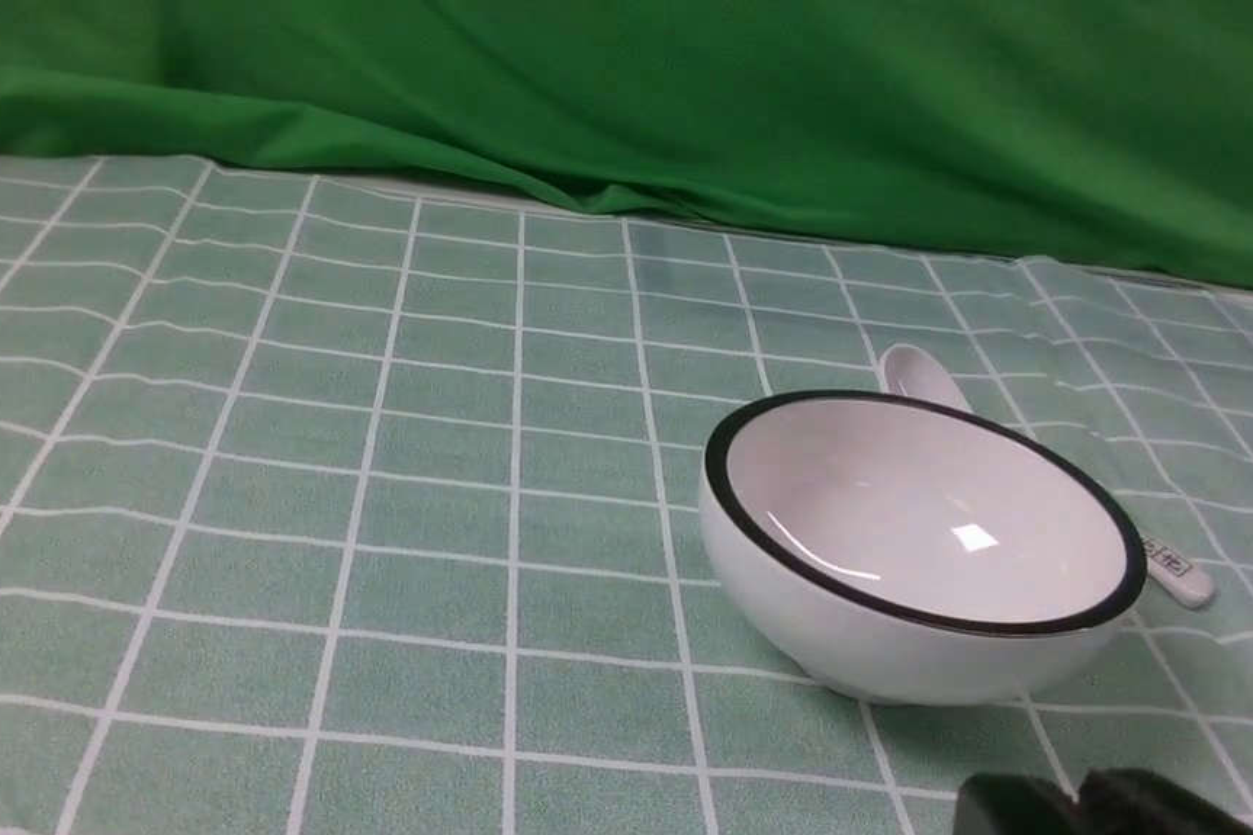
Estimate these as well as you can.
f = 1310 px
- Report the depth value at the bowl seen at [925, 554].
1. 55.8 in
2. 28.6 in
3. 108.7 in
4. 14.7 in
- 4
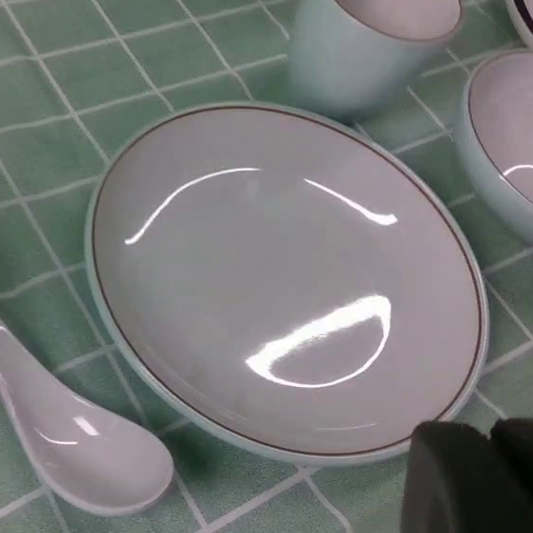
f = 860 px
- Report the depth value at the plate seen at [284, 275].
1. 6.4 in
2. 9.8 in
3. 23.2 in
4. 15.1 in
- 4
